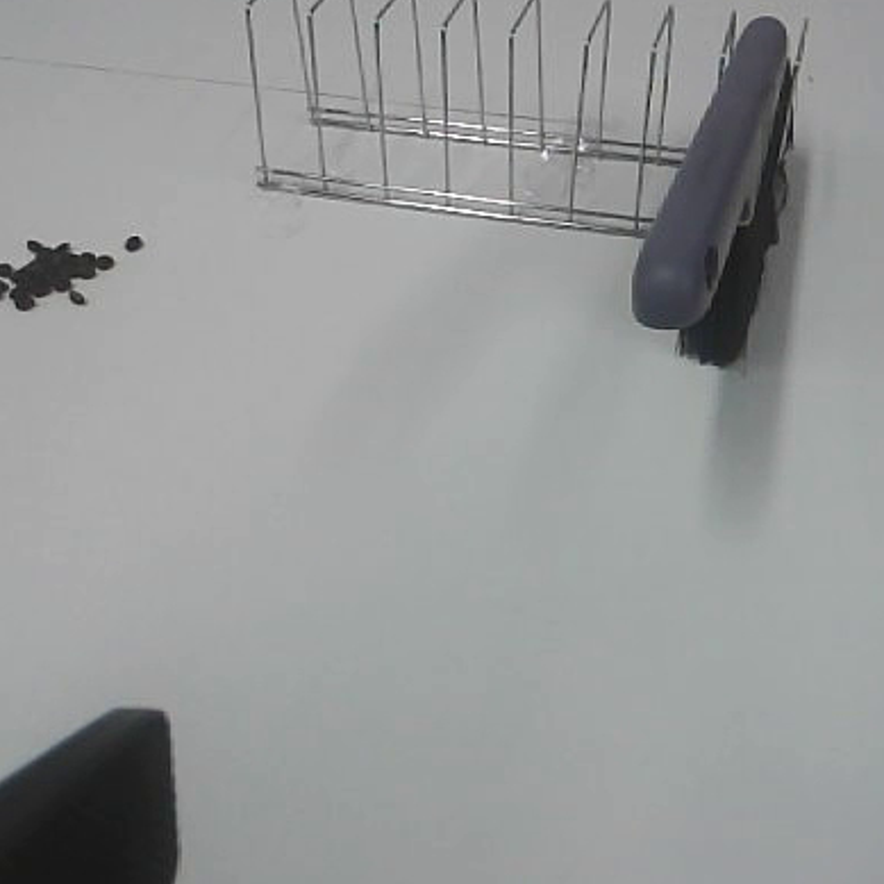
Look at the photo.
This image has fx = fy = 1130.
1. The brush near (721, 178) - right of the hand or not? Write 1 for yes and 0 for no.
1
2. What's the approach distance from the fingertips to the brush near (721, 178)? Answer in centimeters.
37.0 cm
